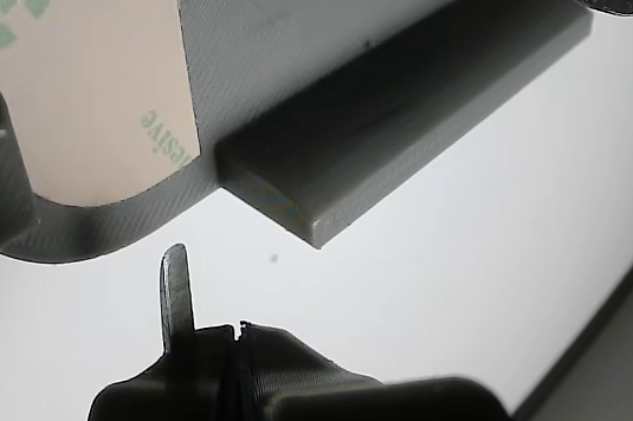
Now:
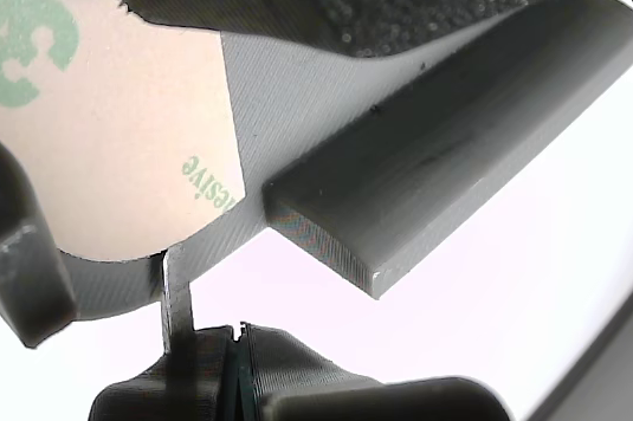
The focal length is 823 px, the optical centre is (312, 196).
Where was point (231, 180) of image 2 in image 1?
[186, 137]
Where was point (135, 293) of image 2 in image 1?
[96, 239]
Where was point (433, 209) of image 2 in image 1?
[373, 166]
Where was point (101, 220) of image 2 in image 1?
[66, 162]
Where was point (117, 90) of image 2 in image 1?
[84, 41]
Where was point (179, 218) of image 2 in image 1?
[137, 167]
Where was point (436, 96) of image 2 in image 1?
[379, 70]
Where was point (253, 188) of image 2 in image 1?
[207, 148]
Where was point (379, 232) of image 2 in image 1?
[321, 184]
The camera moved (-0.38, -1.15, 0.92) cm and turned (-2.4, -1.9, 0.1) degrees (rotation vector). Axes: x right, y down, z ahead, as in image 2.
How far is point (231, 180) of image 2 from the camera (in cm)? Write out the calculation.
Same point in image 1: (186, 137)
Lens distortion: small
Corrected for the turn = (186, 137) rotated by (2.4, 1.9, -0.1) degrees = (213, 103)
Parallax in y = 103 - 180 = -77 px
Pixels from centre = 103 - 196 = -93 px
Depth = (focal length · move down - pixels from centre · move ahead) / parallax = (823 · (-1.15) - (-93) · 0.92) / (-77) = (-946.45 - (-85.56)) / (-77) = -860.89 / (-77) = 11.2 cm
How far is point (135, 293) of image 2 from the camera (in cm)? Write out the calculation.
Same point in image 1: (96, 239)
Lens distortion: too large to triangulate
Estimated depth ≈ 10.7 cm
